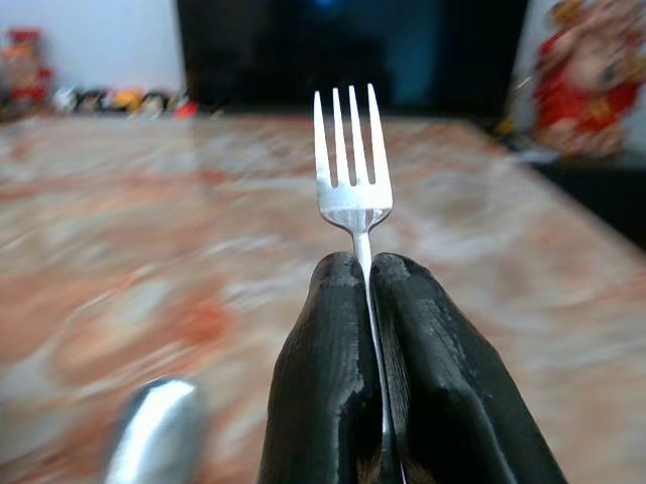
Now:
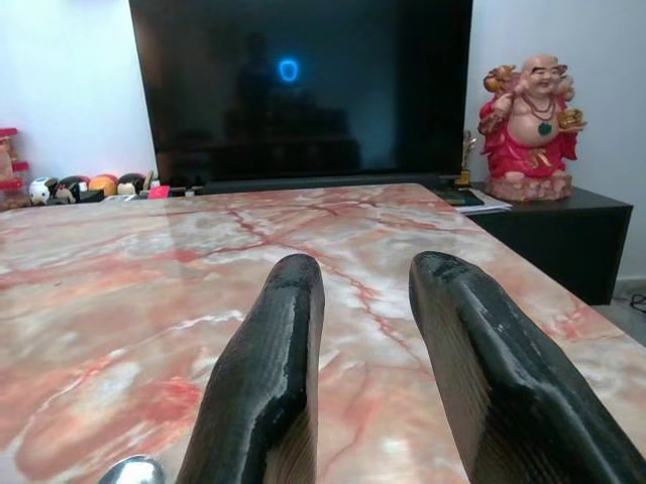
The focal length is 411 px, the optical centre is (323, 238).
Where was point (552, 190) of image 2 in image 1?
[601, 146]
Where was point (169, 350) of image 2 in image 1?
[198, 272]
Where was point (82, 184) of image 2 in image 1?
[106, 98]
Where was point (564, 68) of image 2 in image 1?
[641, 6]
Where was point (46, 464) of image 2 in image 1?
[76, 374]
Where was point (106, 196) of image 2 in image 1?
[131, 111]
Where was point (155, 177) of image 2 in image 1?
[184, 93]
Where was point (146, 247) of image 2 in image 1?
[174, 166]
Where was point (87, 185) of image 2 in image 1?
[111, 99]
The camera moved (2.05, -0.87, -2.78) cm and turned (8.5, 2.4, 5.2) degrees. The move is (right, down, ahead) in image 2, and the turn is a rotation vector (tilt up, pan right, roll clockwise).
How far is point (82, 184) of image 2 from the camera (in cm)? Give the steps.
Same point in image 1: (106, 98)
Lens distortion: small
Without the rotation = (106, 98) rotated by (-8.5, -2.4, -5.2) degrees = (83, 181)
Parallax in y = 181 - 184 = -3 px, too small to triangulate
Depth ≈ 148.1 cm
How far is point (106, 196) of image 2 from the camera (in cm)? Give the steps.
Same point in image 1: (131, 111)
Lens distortion: small
Without the rotation = (131, 111) rotated by (-8.5, -2.4, -5.2) degrees = (108, 192)
Parallax in y = 192 - 196 = -4 px, too small to triangulate
Depth ≈ 147.8 cm
